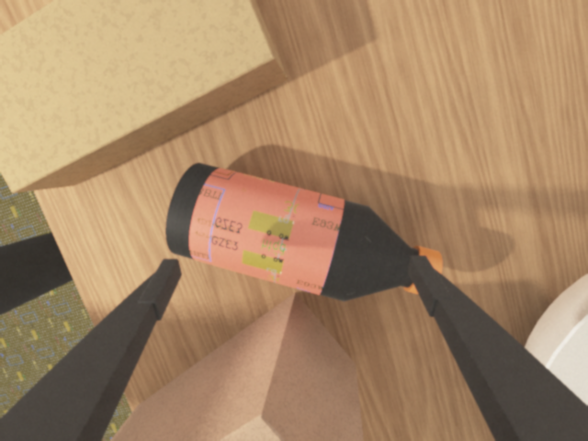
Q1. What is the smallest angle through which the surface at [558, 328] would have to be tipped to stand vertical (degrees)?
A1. 15 degrees.

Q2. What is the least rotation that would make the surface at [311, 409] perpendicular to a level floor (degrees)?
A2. 0 degrees.

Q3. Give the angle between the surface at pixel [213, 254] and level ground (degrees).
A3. 32 degrees.

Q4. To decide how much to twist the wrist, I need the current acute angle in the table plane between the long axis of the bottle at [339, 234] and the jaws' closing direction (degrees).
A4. 14 degrees.

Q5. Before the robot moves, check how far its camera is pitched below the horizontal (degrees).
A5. 76 degrees.

